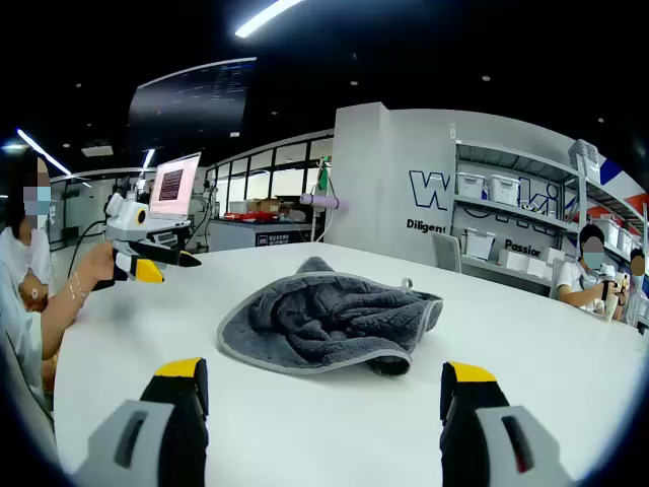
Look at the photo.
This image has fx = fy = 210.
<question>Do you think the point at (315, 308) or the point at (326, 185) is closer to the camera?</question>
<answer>the point at (315, 308)</answer>
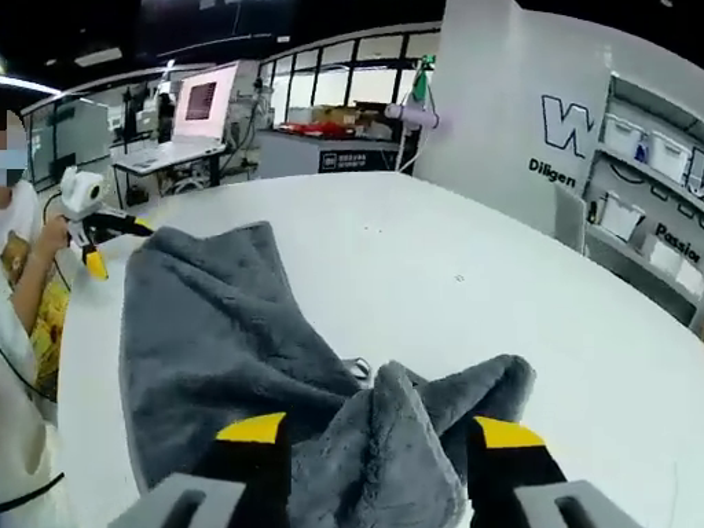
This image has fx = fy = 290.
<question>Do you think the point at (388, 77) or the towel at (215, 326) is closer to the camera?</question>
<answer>the towel at (215, 326)</answer>
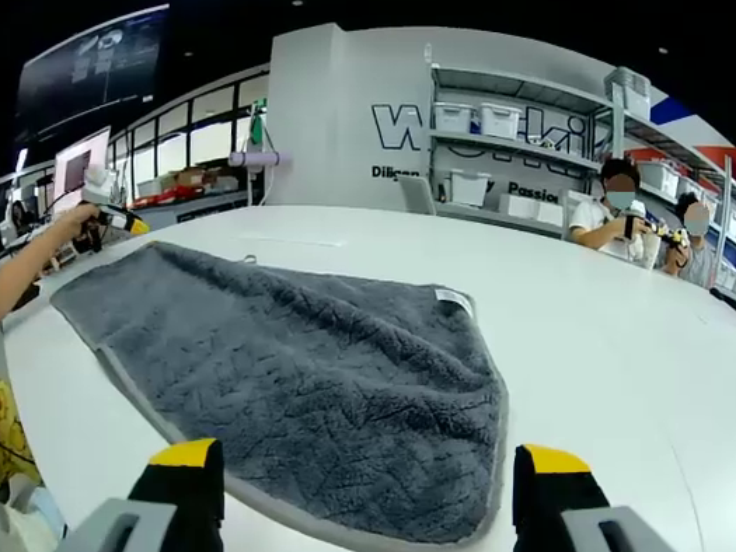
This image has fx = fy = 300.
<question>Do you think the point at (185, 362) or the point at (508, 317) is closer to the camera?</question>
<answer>the point at (185, 362)</answer>
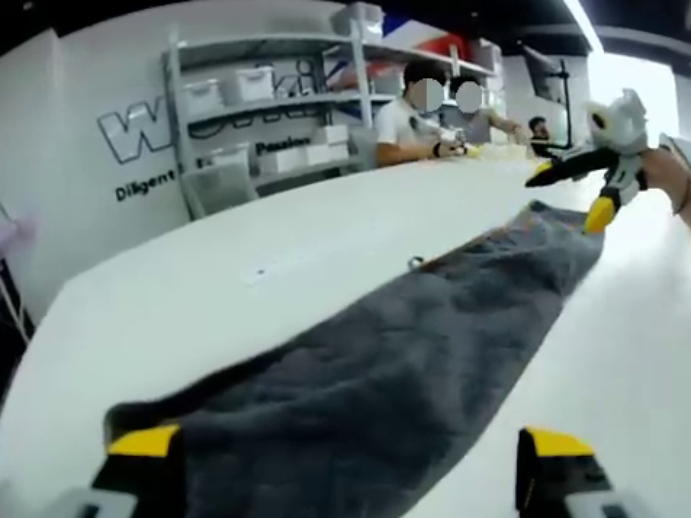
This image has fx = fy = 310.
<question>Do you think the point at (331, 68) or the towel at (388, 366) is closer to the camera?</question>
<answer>the towel at (388, 366)</answer>
